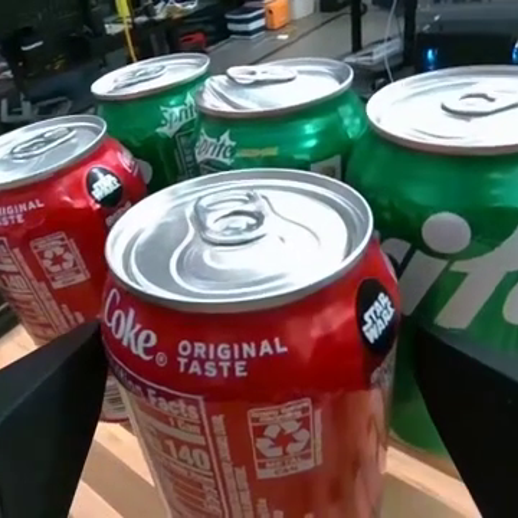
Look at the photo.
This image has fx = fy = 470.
Aligning with the red-and-white can at pixel x=249, y=315. Lateral correction? Vertical correction in millimeters?
Answer:
Left by 7 millimeters, up by 19 millimeters.
How much distance separates the camera from the red-and-white can at pixel x=249, y=315 in millimeters?
Answer:
78 millimeters.
